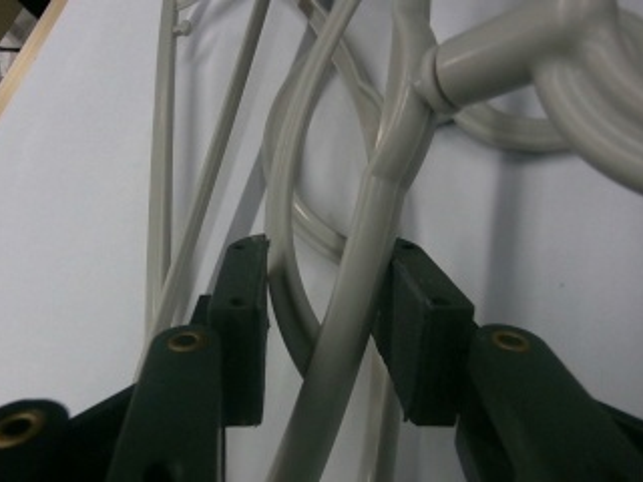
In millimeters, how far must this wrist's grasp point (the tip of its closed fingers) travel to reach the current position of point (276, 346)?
53

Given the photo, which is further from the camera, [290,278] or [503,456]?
[290,278]

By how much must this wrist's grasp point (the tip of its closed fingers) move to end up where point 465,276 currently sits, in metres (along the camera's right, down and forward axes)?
(0.046, 0.004, 0.030)

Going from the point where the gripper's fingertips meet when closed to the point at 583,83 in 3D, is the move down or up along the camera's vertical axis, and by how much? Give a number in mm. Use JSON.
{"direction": "up", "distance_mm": 30}

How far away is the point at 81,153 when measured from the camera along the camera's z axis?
0.258 metres

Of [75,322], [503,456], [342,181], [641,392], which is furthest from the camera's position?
[75,322]

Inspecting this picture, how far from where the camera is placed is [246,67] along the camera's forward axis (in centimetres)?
23.1

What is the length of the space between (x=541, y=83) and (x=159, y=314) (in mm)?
158

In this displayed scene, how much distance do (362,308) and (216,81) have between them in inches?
7.57

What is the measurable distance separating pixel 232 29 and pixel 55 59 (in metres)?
0.177

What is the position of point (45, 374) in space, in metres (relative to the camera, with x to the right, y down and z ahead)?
(-0.127, 0.062, 0.190)

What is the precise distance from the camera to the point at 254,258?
3.77 inches

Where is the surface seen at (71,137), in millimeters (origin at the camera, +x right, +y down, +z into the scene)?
(-163, -68, 270)

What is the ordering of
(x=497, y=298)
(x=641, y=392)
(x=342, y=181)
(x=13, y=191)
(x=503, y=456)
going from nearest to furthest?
(x=503, y=456)
(x=641, y=392)
(x=497, y=298)
(x=342, y=181)
(x=13, y=191)

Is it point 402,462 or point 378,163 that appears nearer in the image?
point 378,163

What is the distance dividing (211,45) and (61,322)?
17.6cm

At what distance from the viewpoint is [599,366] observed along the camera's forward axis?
0.121m

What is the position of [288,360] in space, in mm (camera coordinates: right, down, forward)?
(-12, 41, 150)

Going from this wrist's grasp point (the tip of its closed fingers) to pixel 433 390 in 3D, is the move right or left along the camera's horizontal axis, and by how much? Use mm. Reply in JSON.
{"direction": "right", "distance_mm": 19}

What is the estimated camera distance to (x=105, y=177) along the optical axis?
0.238 metres

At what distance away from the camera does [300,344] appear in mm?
99

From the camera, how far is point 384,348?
3.72 inches

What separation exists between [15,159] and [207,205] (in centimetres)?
18.7

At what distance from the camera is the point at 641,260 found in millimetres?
129

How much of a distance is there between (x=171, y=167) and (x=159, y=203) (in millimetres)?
23

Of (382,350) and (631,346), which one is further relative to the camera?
(631,346)

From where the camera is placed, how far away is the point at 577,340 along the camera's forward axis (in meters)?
0.125
